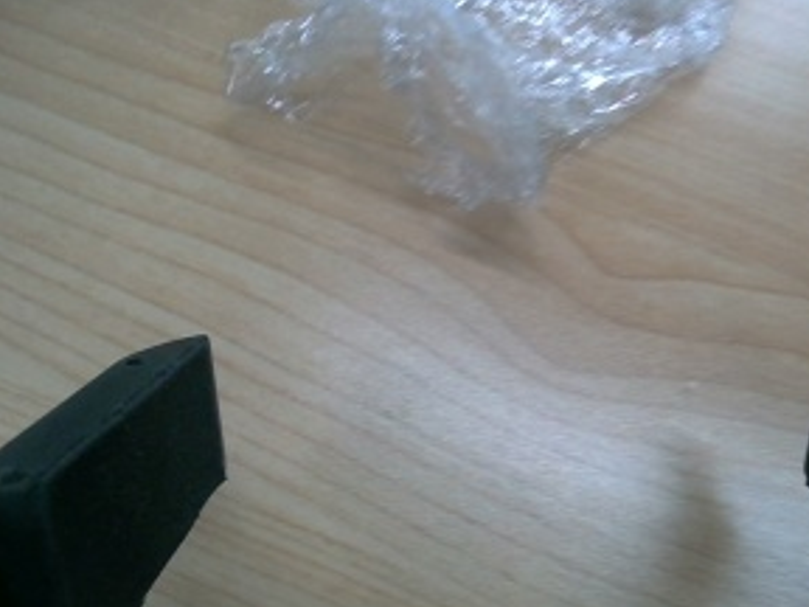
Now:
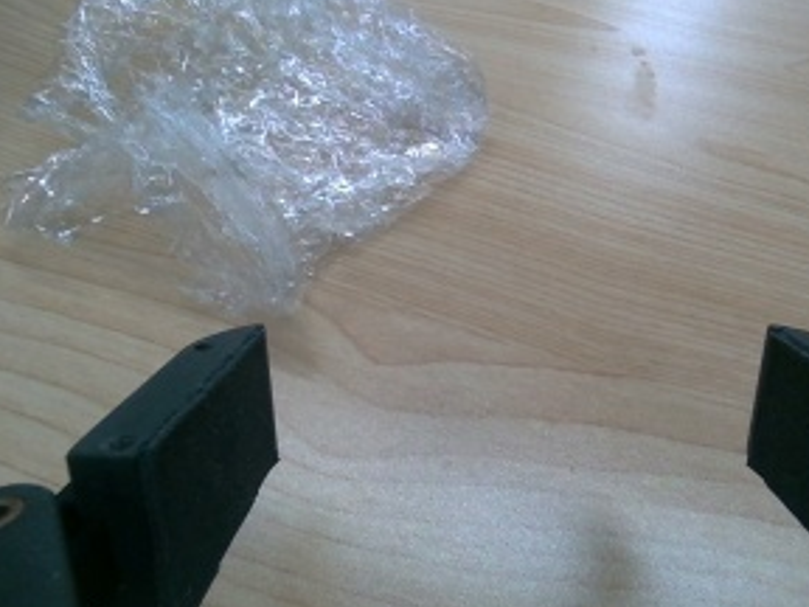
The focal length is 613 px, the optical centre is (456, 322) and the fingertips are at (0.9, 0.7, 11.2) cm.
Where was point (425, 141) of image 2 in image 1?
[658, 33]
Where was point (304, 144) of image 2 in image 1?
[527, 27]
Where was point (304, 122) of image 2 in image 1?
[528, 1]
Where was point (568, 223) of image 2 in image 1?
out of view
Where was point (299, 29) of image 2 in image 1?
out of view
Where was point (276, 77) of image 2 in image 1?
out of view
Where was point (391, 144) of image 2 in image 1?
[620, 34]
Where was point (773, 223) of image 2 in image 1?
out of view
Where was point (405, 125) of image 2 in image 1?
[637, 12]
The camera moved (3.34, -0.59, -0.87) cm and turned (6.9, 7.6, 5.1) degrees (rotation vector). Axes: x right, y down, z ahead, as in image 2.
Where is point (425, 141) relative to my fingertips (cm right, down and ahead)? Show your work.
In image 1: (658, 33)
Lens distortion: small
With the camera's turn undone = (658, 33) rotated by (-6.9, -7.6, -5.1) degrees = (543, 114)
Disparity in x = 543 - 425 = 118 px
Pixels from centre = 543 - 456 = 87 px
Depth = (focal length × move right - pixels from centre × move ahead) / disparity = (613 × 3.34 - 87 × (-0.87)) / 118 = (2047.42 - (-75.69)) / 118 = 2123.11 / 118 = 18.0 cm
Right of the camera = (x - centre x) × depth / focal length = (425 - 456) × 18.0 / 613 = -0.9 cm
Down from the camera = (y - centre y) × depth / focal length = (141 - 322) × 18.0 / 613 = -5.3 cm
From the fingertips = (right, down, depth) - fingertips = (-0.9, -5.3, 18.0) - (0.9, 0.7, 11.2) = (-1.8, -6.0, 6.8) cm
Is that point where the fingertips would close? no
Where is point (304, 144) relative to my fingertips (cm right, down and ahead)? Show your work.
In image 1: (527, 27)
Lens distortion: small
With the camera's turn undone = (527, 27) rotated by (-6.9, -7.6, -5.1) degrees = (422, 113)
Disparity in x = 422 - 304 = 118 px
Pixels from centre = 422 - 456 = -34 px
Depth = (focal length × move right - pixels from centre × move ahead) / disparity = (613 × 3.34 - (-34) × (-0.87)) / 118 = (2047.42 - 29.58) / 118 = 2017.84 / 118 = 17.1 cm
Right of the camera = (x - centre x) × depth / focal length = (304 - 456) × 17.1 / 613 = -4.2 cm
Down from the camera = (y - centre y) × depth / focal length = (144 - 322) × 17.1 / 613 = -5.0 cm
From the fingertips = (right, down, depth) - fingertips = (-4.2, -5.0, 17.1) - (0.9, 0.7, 11.2) = (-5.1, -5.7, 5.9) cm
Is that point where the fingertips would close? no
